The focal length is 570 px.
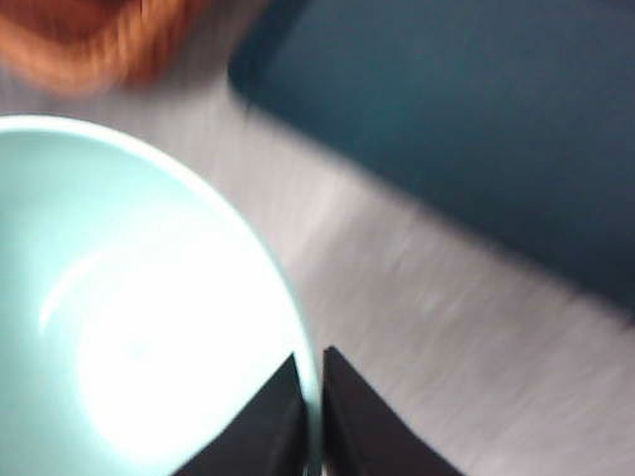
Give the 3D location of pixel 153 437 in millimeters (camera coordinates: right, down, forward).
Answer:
(-46, 56, 160)

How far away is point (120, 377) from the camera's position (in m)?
0.16

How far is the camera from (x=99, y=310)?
0.16 meters

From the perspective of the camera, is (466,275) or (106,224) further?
(466,275)

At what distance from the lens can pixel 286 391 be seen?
3.95 inches

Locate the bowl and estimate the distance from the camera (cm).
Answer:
(76, 333), 16.4 cm

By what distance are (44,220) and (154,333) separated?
0.04 meters

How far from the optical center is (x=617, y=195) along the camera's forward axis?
0.26m

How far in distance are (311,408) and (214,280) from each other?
0.06 m

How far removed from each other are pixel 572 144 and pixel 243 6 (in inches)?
7.79

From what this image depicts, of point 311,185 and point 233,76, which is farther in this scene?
point 233,76

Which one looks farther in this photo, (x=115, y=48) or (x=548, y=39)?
(x=548, y=39)

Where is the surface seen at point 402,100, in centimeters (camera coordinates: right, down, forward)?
(4.4, -7.1, 29.6)

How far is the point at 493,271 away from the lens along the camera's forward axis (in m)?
0.27

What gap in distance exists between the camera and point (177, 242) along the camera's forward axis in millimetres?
154

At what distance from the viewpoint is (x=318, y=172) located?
0.975 feet

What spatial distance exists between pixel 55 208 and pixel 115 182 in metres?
0.02

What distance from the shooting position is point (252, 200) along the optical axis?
300 millimetres
